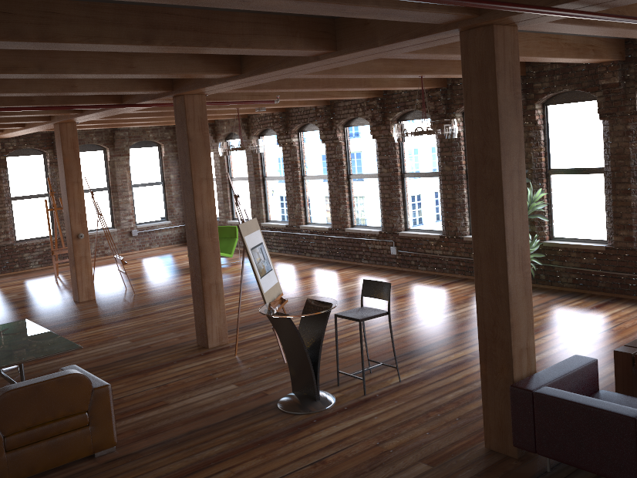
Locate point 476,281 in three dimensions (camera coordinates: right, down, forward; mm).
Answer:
(1156, 312, 5027)

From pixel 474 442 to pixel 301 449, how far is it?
1.33m

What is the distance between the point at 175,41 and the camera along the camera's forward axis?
470 cm

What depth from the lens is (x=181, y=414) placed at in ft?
20.9

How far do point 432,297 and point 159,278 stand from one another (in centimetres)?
589

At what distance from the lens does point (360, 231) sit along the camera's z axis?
43.0ft

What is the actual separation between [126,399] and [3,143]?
1061cm

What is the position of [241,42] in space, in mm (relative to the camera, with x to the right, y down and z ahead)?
(-573, -1471, 5035)

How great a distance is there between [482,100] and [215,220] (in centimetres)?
441

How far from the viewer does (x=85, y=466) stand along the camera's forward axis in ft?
17.9

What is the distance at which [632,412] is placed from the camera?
420 centimetres

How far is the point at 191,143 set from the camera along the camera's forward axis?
8086mm

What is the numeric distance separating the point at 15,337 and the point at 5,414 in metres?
2.52

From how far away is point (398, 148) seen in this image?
1218 centimetres

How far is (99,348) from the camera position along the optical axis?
8.81 meters

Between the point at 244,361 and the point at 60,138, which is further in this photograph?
the point at 60,138

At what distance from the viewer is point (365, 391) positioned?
6.57 metres

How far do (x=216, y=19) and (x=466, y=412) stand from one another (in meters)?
3.80

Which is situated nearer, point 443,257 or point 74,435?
point 74,435

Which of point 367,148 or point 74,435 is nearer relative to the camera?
point 74,435

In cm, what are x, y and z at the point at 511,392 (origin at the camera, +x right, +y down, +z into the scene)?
(134, 106, 479)

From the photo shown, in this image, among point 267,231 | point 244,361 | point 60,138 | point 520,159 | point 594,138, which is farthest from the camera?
point 267,231

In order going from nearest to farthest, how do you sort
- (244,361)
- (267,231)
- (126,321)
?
1. (244,361)
2. (126,321)
3. (267,231)
